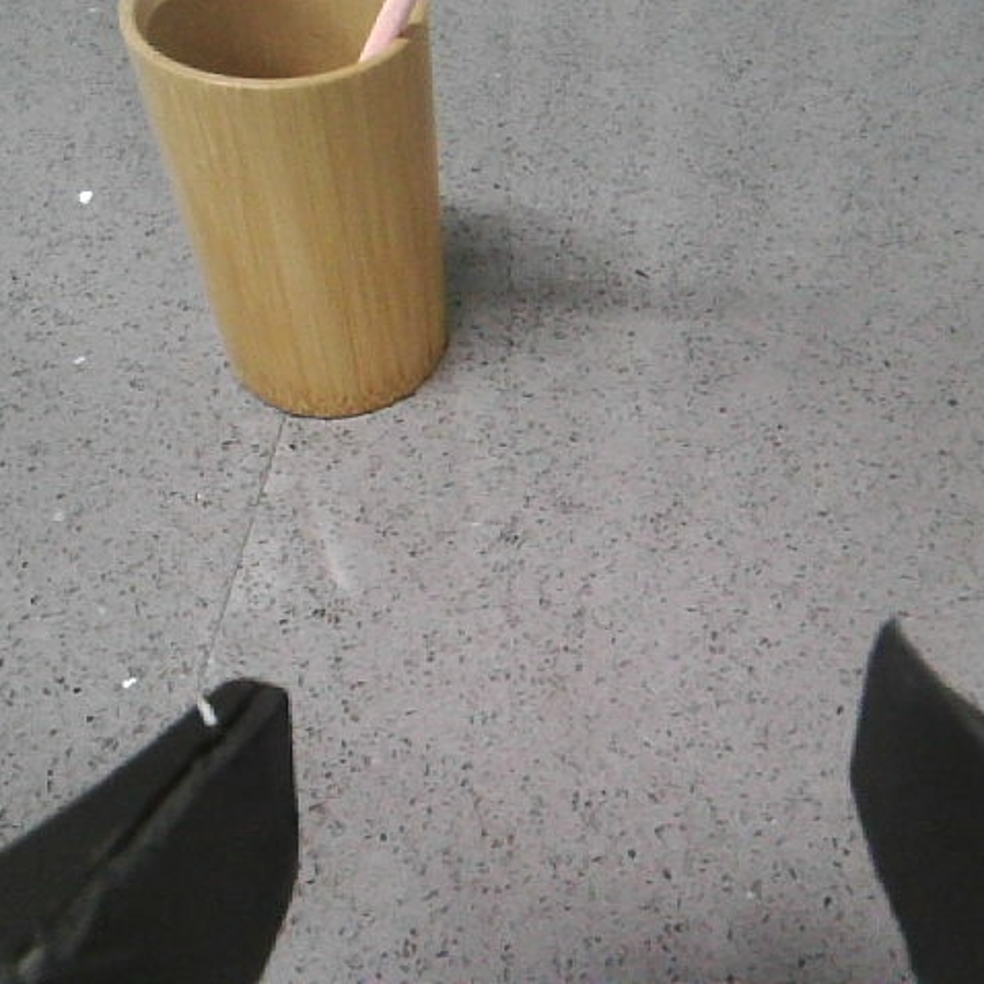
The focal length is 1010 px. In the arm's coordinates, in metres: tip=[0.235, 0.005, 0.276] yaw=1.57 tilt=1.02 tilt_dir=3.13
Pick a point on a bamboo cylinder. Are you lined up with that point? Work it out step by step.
Bamboo cylinder: at (297, 149)
Going straight down, the gripper lands: below the image
Error right in the image ≈ -0.068 m
Error up in the image ≈ 0.186 m
Image right, in the arm's axes = (cos(yaw), sin(yaw)) = (cos(1.57), sin(1.57)) = (0.001, 1.000)
Image up, in the arm's axes = (-sin(yaw), cos(yaw)) = (-1.000, 0.001)
Move = error right × image right + error up × image up = -0.068 × (0.001, 1.000) + 0.186 × (-1.000, 0.001) = (-0.186, -0.068) m
New position = tip + move = (0.235, 0.005) + (-0.186, -0.068) = (0.049, -0.063) m
Length of the move = √((-0.186)² + (-0.068)²) = 0.198 m
Lined up (within 0.02 m)? 0.198 ≥ 0.02, so no
